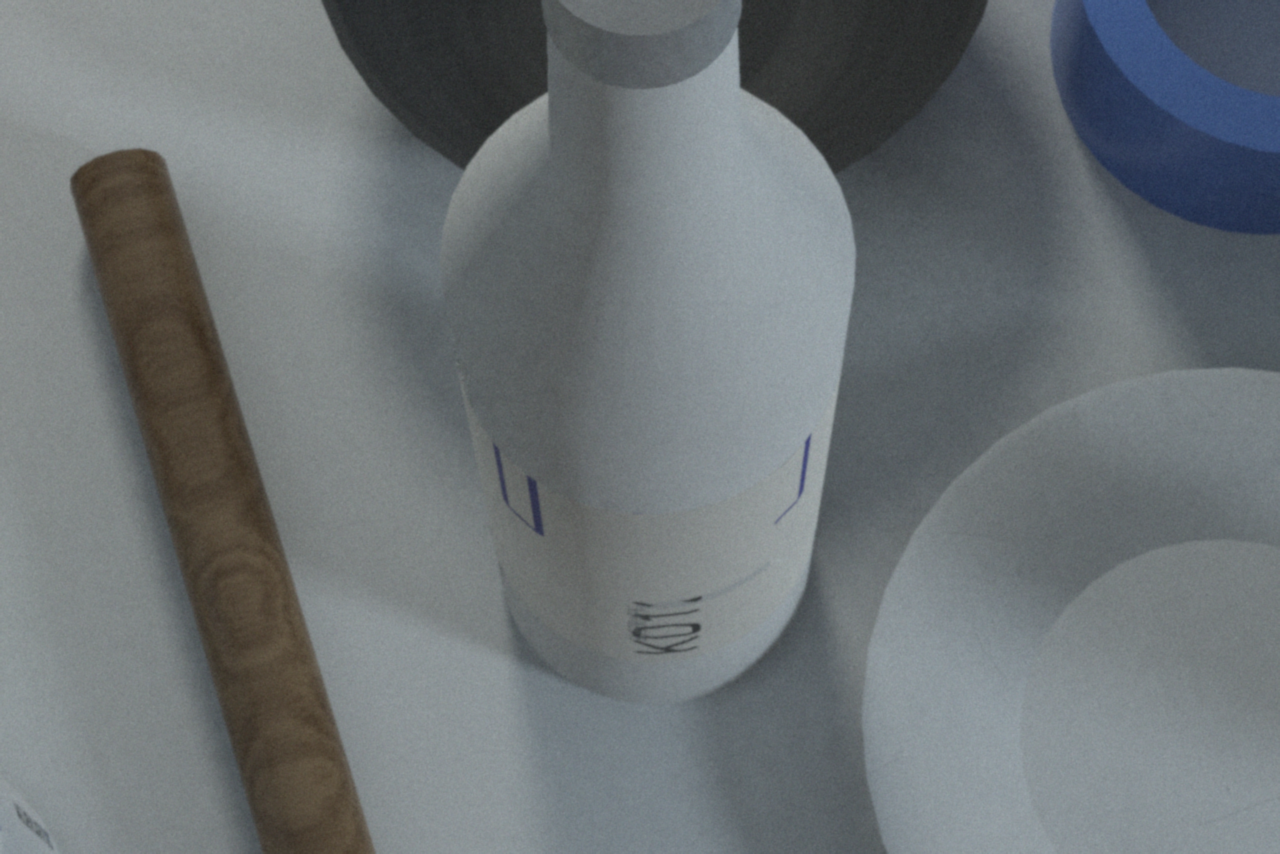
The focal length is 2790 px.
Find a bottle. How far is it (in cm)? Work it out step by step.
Pixel: (649, 350)
Opposite edges: (455, 352), (843, 352)
Size in pixels = 843 - 455 = 388 px
Actual size: about 7.1 cm
Depth = focal length * actual size / size in pixels = 2790 * 7.1 / 388 = 51.1 cm
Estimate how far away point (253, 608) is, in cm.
65.6
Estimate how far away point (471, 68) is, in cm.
71.9
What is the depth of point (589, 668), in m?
0.654
